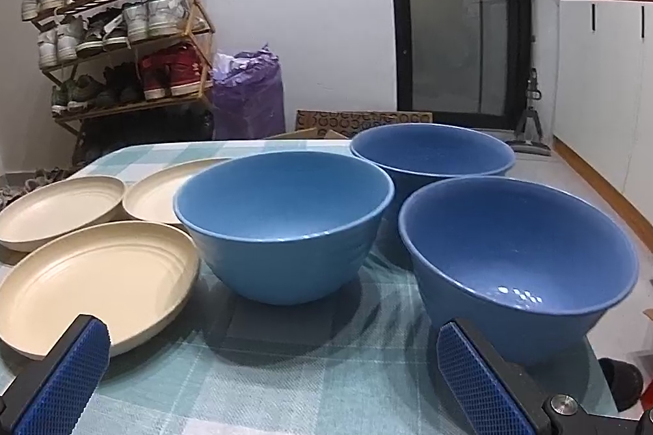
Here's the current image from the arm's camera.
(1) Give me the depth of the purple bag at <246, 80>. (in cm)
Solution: I'd say 109.4cm.
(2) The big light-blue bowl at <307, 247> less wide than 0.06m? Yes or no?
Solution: no
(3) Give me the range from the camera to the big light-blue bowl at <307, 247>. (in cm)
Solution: Roughly 23.3cm.
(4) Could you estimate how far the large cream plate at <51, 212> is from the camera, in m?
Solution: It's 0.500m away.
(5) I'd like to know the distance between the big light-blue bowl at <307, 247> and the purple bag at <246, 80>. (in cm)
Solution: Best guess: 94.9cm.
